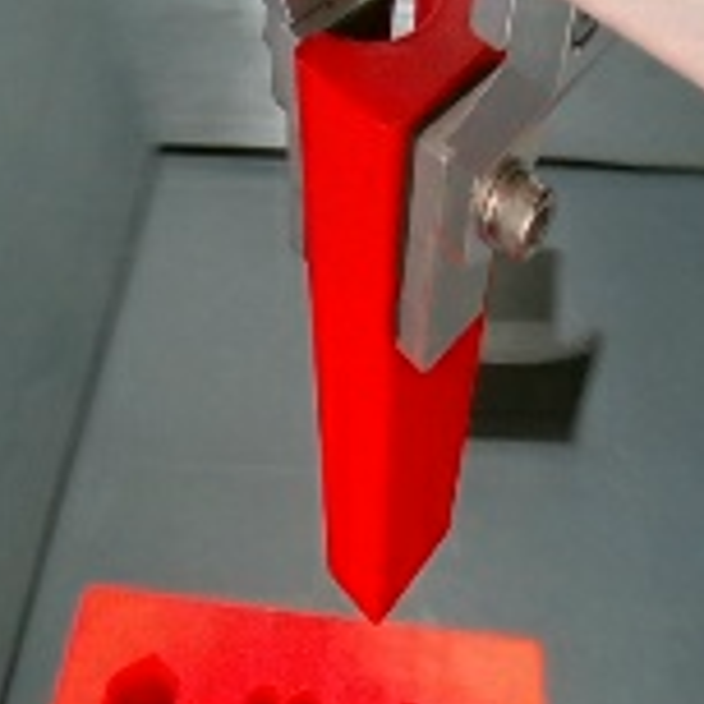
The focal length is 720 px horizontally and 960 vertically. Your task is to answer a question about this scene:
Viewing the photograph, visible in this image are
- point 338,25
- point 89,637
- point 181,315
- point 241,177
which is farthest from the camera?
point 241,177

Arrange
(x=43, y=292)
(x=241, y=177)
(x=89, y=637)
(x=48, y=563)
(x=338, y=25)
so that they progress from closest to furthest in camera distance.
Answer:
(x=338, y=25), (x=89, y=637), (x=48, y=563), (x=43, y=292), (x=241, y=177)

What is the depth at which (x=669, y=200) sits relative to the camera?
0.613 metres

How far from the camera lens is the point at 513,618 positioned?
41.0cm

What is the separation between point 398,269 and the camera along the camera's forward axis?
14.1 cm

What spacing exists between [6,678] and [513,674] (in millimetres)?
270

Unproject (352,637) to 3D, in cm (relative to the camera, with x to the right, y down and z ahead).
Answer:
(0.0, 10.5, 34.8)

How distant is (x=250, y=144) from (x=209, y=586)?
0.316 m

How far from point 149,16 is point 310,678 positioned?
1.525ft

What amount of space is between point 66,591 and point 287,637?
15.0 cm

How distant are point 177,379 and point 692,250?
40.7 cm

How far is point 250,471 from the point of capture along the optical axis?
1.509ft

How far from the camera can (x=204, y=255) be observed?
56.7 cm

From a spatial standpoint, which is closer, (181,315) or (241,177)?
(181,315)

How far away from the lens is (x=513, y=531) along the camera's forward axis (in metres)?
0.441

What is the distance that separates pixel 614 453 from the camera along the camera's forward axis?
473 mm

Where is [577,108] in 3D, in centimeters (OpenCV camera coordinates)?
(19.1, -15.5, 62.6)

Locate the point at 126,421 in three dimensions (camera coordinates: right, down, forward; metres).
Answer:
(-0.151, 0.035, 0.479)

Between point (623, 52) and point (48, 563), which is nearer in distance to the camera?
point (48, 563)

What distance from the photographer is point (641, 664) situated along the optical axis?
0.396 metres

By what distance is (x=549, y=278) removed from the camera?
52.1cm

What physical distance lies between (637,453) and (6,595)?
0.393 metres

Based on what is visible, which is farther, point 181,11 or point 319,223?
point 181,11
